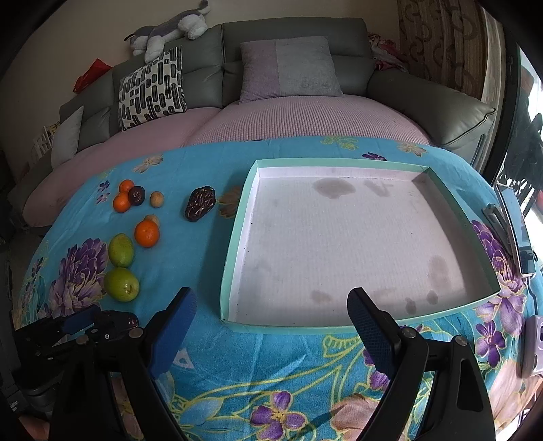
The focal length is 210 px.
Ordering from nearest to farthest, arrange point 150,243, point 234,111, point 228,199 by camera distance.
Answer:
point 150,243
point 228,199
point 234,111

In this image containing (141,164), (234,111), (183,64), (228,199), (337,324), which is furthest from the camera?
(183,64)

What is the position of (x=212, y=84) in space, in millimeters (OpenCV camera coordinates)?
(-282, -729, 798)

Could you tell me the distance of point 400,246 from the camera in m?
0.200

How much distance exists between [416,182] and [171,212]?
0.391 metres

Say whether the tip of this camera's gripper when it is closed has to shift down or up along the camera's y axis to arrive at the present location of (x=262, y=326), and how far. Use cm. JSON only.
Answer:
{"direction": "down", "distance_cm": 3.0}

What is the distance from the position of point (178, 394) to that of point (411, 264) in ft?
0.840

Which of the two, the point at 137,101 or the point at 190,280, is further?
the point at 137,101

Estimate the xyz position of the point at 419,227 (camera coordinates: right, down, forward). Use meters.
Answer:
(0.188, -0.008, 0.214)

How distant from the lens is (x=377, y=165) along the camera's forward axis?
0.271 meters

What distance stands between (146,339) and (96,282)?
0.779ft

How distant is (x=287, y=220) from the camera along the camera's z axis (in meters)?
0.242

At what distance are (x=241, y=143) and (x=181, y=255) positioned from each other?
28.5 cm

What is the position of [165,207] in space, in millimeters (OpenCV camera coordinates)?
(-164, -41, 295)

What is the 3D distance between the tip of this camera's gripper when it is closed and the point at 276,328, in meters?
0.034

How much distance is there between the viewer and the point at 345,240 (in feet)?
0.703

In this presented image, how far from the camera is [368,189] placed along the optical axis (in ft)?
0.885

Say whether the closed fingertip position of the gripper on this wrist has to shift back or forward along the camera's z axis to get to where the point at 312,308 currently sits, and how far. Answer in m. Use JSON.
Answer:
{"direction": "forward", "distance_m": 0.041}

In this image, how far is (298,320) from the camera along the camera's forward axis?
0.165 meters

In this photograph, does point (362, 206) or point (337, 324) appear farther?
point (362, 206)

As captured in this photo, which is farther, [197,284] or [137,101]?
[137,101]

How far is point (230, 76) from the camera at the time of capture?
77.6 centimetres

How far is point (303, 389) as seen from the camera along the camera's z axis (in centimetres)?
12.4

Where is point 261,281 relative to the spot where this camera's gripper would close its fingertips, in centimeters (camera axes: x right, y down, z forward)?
(-0.9, 0.9, 6.3)

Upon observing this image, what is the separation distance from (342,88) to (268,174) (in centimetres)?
80.2

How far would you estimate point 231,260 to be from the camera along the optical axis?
0.593 ft

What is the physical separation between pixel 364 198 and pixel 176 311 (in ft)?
0.836
